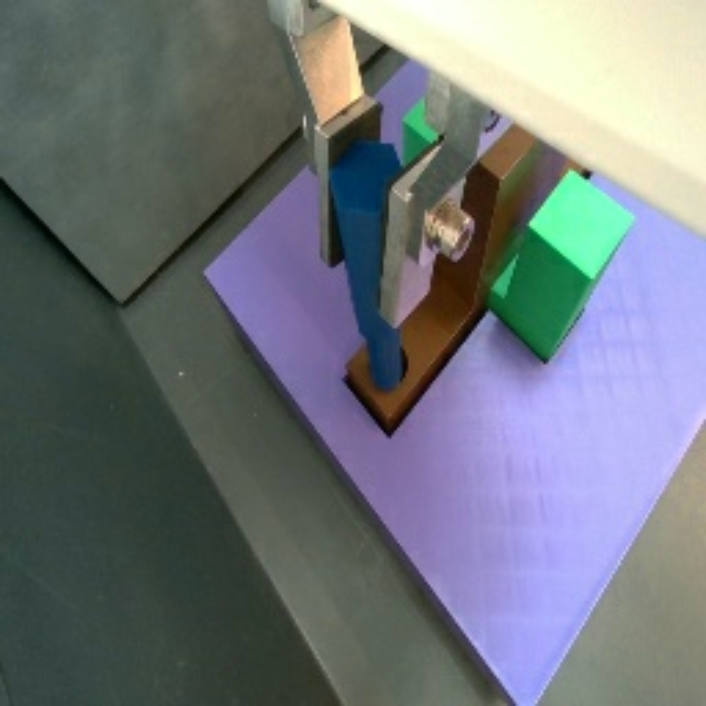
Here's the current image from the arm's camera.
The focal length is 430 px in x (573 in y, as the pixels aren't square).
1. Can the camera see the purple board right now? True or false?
True
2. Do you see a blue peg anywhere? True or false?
True
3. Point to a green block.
(566, 263)
